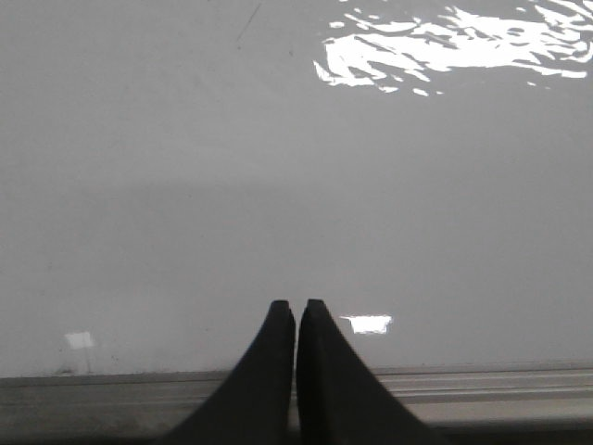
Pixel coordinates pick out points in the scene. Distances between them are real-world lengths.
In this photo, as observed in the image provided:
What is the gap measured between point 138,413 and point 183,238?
5.7cm

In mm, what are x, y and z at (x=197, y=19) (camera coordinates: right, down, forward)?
(-39, -71, 178)

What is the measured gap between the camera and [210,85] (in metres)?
0.174

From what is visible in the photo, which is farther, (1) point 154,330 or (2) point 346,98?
(2) point 346,98

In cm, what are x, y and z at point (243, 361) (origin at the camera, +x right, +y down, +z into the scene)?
(-1.0, 2.9, 8.3)

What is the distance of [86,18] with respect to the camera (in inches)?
6.94

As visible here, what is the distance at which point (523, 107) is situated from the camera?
0.594ft

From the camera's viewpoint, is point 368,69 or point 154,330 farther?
point 368,69

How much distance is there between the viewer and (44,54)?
0.567ft

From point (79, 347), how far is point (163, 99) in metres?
0.092

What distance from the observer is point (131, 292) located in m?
0.159

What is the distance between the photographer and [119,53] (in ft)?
0.571

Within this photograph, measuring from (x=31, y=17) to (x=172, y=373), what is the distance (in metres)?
0.143

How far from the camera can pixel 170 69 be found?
0.571ft

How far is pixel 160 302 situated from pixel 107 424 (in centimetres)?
4.0

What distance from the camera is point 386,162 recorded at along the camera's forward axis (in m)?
0.173

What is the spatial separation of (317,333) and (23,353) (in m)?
0.114

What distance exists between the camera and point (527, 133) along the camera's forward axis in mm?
179

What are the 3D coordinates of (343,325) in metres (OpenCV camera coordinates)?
(0.016, 0.043, 0.158)

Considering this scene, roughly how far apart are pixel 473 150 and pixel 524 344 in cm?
7.2
